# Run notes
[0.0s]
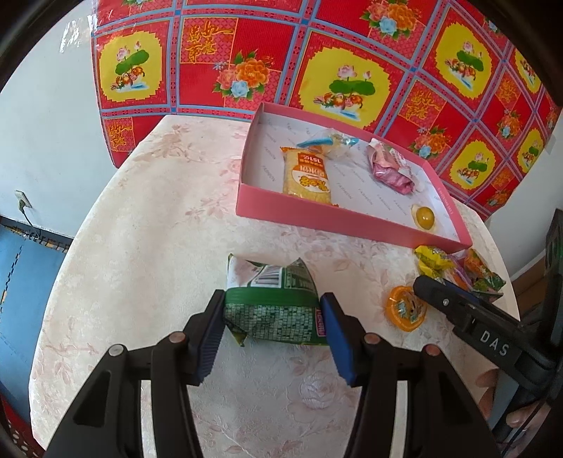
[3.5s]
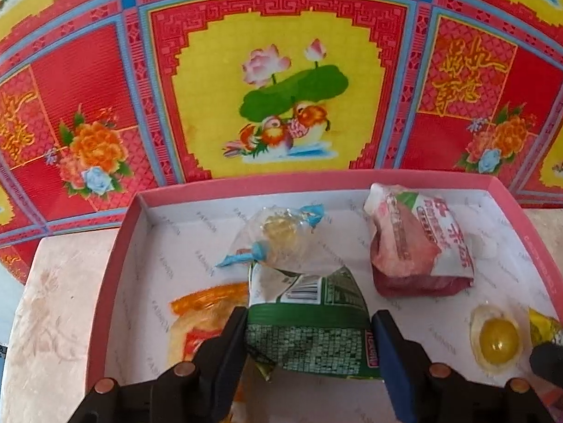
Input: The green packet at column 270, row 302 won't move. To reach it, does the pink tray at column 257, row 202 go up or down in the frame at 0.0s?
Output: down
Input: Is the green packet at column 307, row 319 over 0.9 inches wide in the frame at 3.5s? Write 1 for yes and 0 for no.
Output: 1
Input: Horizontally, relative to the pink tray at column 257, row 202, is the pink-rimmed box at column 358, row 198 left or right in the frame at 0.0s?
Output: right
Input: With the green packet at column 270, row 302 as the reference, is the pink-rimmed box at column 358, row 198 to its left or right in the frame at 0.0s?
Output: right
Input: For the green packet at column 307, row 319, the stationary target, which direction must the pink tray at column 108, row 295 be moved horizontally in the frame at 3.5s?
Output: right
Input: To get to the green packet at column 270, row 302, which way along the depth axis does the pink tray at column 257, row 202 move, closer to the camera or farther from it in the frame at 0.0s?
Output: closer
